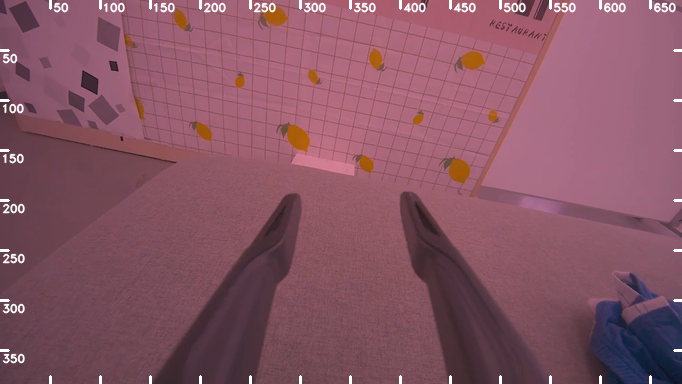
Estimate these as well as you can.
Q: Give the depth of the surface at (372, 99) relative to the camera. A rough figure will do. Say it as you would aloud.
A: Thirty-two inches
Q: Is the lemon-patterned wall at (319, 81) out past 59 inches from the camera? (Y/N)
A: N
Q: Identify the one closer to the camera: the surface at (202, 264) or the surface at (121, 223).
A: The surface at (202, 264)
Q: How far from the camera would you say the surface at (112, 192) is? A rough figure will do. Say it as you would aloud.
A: Thirty-two inches
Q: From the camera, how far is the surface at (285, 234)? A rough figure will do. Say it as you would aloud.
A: Three inches
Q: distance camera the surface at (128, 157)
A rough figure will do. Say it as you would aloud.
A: Thirty-eight inches
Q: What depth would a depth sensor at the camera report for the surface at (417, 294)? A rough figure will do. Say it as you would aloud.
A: Nine inches
